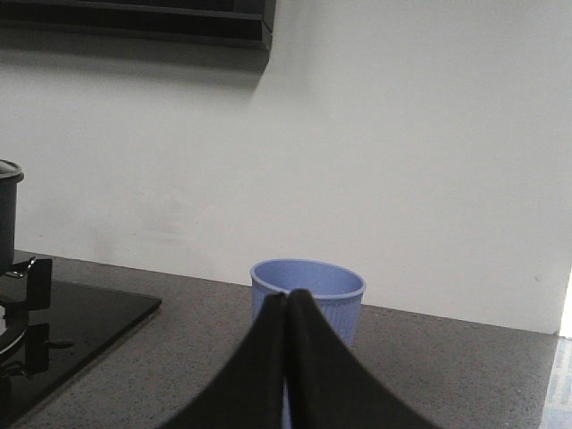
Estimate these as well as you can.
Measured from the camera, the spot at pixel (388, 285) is 56.4 cm away.
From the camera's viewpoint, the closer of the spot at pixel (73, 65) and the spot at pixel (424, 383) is the spot at pixel (424, 383).
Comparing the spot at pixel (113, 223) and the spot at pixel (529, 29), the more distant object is the spot at pixel (113, 223).
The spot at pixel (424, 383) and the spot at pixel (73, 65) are 57.4 cm apart.
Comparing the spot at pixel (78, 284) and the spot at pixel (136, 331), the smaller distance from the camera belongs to the spot at pixel (136, 331).
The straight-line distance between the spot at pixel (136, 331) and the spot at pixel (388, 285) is 30.8 cm.
